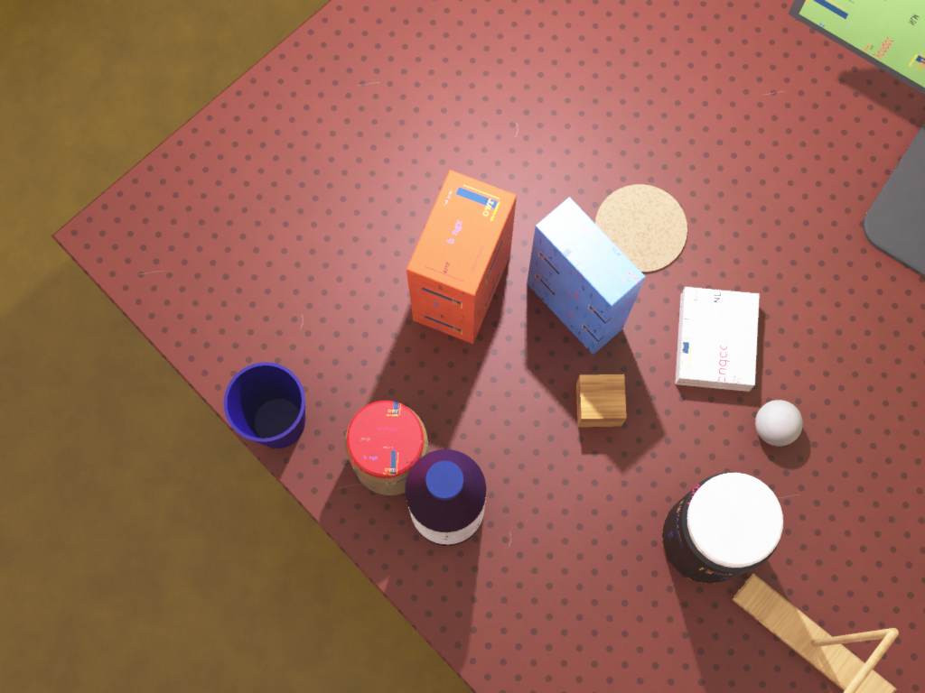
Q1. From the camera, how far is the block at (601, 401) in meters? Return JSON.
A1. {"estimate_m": 1.26}

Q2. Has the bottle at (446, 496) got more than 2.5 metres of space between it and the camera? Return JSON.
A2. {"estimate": false}

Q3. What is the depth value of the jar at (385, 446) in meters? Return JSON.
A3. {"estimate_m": 1.18}

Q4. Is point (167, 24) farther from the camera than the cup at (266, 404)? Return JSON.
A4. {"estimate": true}

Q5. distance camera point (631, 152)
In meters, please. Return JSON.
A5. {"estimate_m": 1.36}

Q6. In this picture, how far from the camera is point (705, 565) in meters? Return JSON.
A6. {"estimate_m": 1.14}

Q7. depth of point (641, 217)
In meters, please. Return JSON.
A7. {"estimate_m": 1.34}

